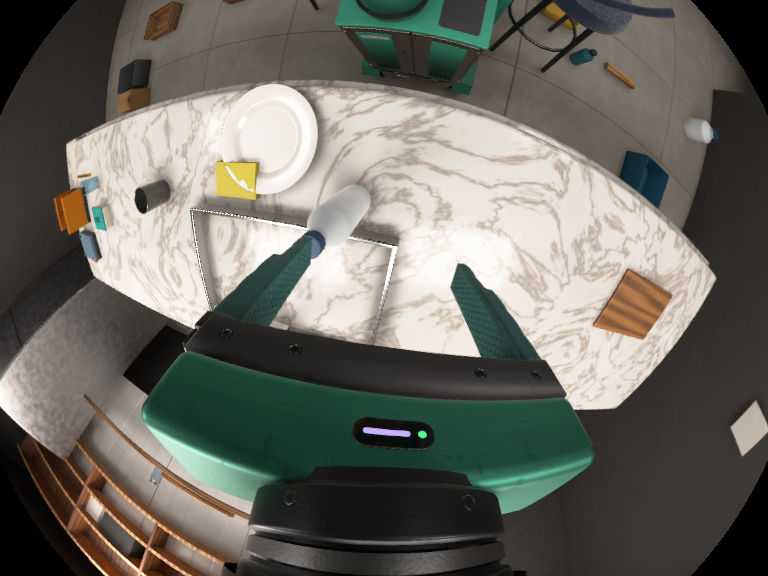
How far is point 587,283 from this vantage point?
21.50 inches

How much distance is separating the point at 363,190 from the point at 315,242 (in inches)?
9.32

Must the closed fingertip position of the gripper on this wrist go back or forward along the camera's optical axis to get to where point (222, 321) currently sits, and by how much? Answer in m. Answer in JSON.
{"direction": "back", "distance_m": 0.134}

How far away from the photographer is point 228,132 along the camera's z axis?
43.8cm

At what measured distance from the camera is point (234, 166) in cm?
48.0

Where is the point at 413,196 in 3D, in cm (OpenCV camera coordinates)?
(6.2, -19.2, 50.7)

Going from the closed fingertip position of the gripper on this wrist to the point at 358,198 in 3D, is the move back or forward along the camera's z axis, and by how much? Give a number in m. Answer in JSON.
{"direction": "forward", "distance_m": 0.234}

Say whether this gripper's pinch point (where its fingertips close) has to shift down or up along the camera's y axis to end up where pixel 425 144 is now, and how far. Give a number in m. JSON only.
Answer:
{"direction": "up", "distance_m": 0.264}

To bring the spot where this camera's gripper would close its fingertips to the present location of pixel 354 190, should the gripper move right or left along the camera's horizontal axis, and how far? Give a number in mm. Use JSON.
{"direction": "left", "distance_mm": 56}

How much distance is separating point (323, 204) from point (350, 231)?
5.9cm

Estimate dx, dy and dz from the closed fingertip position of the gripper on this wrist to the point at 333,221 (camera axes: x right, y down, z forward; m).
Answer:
(-0.071, -0.073, 0.137)

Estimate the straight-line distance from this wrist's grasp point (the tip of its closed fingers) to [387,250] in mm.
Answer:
383

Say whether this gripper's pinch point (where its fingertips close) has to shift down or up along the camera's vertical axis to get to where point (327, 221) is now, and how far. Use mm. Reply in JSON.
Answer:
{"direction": "up", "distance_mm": 72}

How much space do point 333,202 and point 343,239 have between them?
0.201 ft

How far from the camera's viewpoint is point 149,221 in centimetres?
61.7

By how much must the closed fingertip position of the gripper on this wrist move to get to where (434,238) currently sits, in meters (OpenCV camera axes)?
(0.113, -0.090, 0.345)

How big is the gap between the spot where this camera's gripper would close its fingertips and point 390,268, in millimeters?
351

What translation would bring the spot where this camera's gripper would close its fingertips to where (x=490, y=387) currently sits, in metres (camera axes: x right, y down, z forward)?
(0.033, 0.051, -0.138)

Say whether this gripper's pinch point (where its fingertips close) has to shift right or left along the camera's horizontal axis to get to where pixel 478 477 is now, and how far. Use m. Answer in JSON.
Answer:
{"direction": "right", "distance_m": 0.021}

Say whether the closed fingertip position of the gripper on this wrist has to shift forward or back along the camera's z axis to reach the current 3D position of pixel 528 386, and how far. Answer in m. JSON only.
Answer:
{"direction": "back", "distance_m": 0.136}
